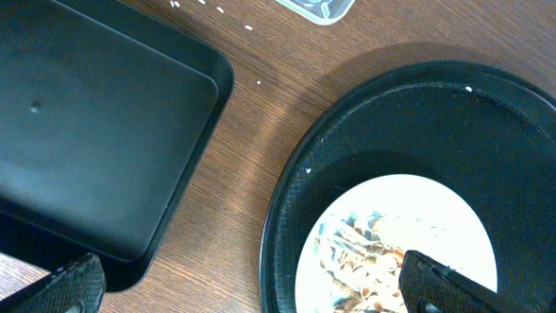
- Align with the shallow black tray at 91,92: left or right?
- Left.
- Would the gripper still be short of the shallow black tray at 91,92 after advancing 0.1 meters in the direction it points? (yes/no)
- Yes.
